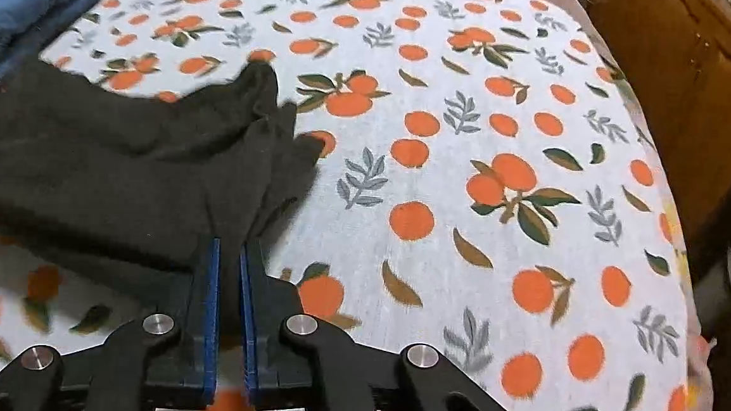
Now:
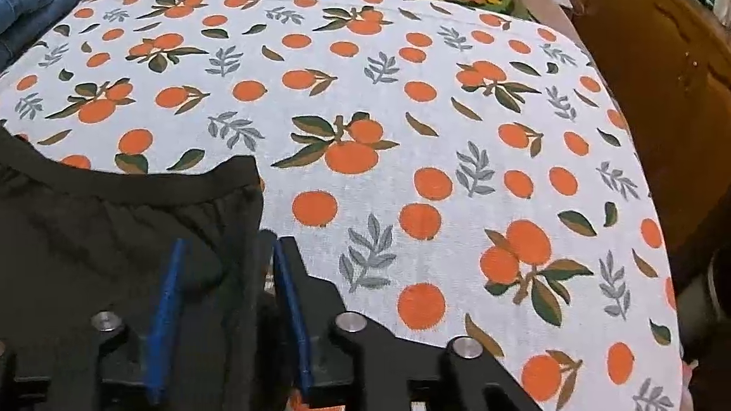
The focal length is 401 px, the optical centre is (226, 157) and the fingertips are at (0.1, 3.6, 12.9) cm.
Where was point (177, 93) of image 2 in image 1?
[197, 62]
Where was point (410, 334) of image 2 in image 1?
[402, 244]
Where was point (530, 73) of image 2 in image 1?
[519, 37]
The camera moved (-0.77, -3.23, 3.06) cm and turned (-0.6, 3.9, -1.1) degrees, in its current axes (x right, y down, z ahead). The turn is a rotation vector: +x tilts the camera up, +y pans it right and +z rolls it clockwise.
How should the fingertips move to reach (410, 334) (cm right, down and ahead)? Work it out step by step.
Match in image 1: (402, 244)
Lens distortion: too large to triangulate
Depth: about 13.6 cm
Right of the camera: about 7.3 cm
Down from the camera: about 7.1 cm
Offset = (right, down, depth) - fingertips = (7.3, 7.1, 13.6) - (0.1, 3.6, 12.9) = (7.2, 3.5, 0.7) cm
Would closing now pinch that exact spot? no
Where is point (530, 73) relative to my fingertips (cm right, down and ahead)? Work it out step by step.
Match in image 1: (519, 37)
Lens distortion: large, but it mostly cancels out here
Without the rotation = (519, 37) rotated by (0.6, -3.9, 1.1) degrees = (482, 43)
Shift in x = 482 - 530 = -48 px
Pixels from centre = 482 - 226 = 256 px
Depth = (focal length * move right - pixels from centre * move ahead) / shift = (401 * (-0.77) - 256 * 3.06) / (-48) = (-308.77 - 783.36) / (-48) = -1092.13 / (-48) = 22.8 cm
Right of the camera: about 22.5 cm
Down from the camera: about -6.1 cm
Offset = (right, down, depth) - fingertips = (22.5, -6.1, 22.8) - (0.1, 3.6, 12.9) = (22.4, -9.7, 9.9) cm
Would closing now pinch that exact spot? no
